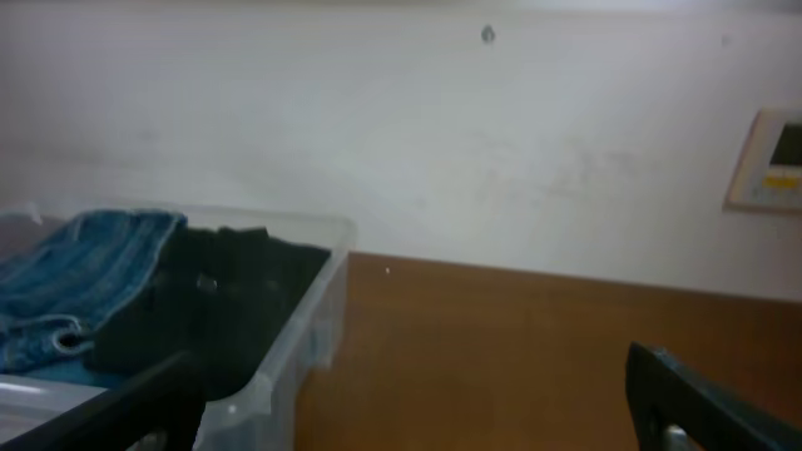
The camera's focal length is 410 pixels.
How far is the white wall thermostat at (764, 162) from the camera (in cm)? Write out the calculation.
Physical span ~ 12.9 cm
Endpoints: (764, 110), (764, 208)
Apparent span = 208 - 110 = 98 px
Distance from the camera = focal length * physical span / apparent span = 410 * 12.9 / 98 = 54.0 cm
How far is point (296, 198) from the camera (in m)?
0.67
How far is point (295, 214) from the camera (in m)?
0.68
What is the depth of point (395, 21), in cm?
54.4
